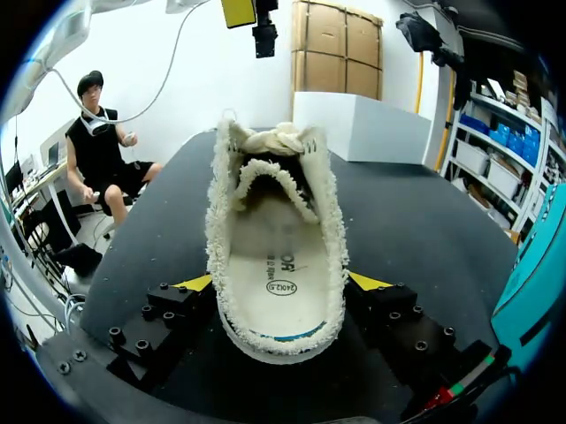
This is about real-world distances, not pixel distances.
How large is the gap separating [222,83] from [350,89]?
1012 mm

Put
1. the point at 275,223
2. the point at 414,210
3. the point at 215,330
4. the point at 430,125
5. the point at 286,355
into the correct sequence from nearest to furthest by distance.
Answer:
1. the point at 286,355
2. the point at 215,330
3. the point at 275,223
4. the point at 414,210
5. the point at 430,125

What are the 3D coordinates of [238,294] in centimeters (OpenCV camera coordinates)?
(-2.6, 4.8, 9.6)

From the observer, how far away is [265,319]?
0.274ft

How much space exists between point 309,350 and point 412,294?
5.4 cm

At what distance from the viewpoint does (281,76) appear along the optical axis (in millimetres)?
1185

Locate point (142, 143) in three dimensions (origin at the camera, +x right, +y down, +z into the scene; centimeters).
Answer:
(-124.6, -58.4, 121.7)

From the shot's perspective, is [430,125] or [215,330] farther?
[430,125]

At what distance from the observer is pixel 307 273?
11.0 cm

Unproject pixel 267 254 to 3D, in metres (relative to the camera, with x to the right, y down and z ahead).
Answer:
(-0.011, 0.030, 0.123)

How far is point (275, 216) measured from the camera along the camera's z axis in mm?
145

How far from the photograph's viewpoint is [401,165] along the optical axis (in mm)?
391

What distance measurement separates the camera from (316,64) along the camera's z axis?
107.4 centimetres

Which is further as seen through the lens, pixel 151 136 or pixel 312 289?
pixel 151 136

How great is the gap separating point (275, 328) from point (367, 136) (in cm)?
38.3

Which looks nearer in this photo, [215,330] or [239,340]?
[239,340]

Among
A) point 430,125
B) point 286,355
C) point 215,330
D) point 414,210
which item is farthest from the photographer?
point 430,125

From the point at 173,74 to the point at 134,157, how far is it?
0.817 m

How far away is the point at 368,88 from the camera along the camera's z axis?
122.8 cm

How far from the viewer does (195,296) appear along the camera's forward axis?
0.075m

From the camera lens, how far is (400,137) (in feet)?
1.188

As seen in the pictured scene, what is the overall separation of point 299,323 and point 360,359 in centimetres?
5.4

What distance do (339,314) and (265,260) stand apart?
0.196 ft
